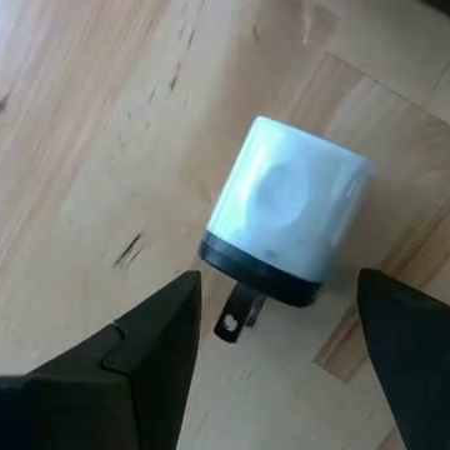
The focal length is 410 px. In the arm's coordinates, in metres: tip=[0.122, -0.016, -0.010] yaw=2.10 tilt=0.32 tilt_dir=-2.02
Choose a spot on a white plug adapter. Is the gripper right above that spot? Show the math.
White plug adapter: pixel (281, 214)
Going straight down, the gripper lands at: (289, 291)
Error right in the image ≈ 0.000 m
Error up in the image ≈ 0.022 m
Image right, in the arm's axes = (cos(yaw), sin(yaw)) = (cos(2.10), sin(2.10)) = (-0.505, 0.863)
Image up, in the arm's axes = (-sin(yaw), cos(yaw)) = (-0.863, -0.505)
Move = error right × image right + error up × image up = 0.000 × (-0.505, 0.863) + 0.022 × (-0.863, -0.505) = (-0.019, -0.011) m
Target = tip + move = (0.122, -0.016) + (-0.019, -0.011) = (0.103, -0.027) m
Distance to move = √((-0.019)² + (-0.011)²) = 0.022 m
Lined up (within 0.02 m)? 0.022 ≥ 0.02, so no
